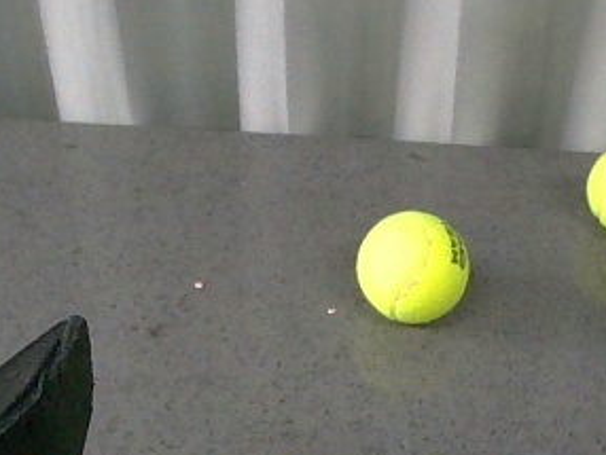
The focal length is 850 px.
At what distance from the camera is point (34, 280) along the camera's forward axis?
545mm

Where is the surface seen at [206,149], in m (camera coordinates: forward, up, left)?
(0.689, 0.064, 0.077)

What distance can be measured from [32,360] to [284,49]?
1.942ft

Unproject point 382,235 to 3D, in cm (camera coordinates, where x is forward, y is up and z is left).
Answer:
(49.4, -0.5, -4.7)

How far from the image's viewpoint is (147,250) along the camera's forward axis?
0.57 meters

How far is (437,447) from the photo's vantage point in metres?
0.43

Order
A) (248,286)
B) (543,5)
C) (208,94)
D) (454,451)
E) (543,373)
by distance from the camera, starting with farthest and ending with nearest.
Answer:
(208,94) > (543,5) > (248,286) > (543,373) > (454,451)

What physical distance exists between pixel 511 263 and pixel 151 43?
1.126 feet

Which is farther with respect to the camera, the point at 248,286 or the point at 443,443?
the point at 248,286

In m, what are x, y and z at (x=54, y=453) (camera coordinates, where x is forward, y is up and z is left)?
(0.092, -0.024, 0.026)

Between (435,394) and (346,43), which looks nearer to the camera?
(435,394)

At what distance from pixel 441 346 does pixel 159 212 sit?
23.0 centimetres

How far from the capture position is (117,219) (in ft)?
1.98

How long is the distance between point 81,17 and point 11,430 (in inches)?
24.76

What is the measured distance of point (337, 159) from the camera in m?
0.68

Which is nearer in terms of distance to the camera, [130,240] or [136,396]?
[136,396]

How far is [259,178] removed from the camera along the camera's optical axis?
0.65 metres

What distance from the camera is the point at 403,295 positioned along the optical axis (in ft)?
1.58

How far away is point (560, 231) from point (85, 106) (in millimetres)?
401

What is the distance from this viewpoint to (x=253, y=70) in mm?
691

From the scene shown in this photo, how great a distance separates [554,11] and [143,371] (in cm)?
41.9

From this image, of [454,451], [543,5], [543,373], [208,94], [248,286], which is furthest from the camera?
[208,94]

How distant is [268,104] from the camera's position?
705 millimetres
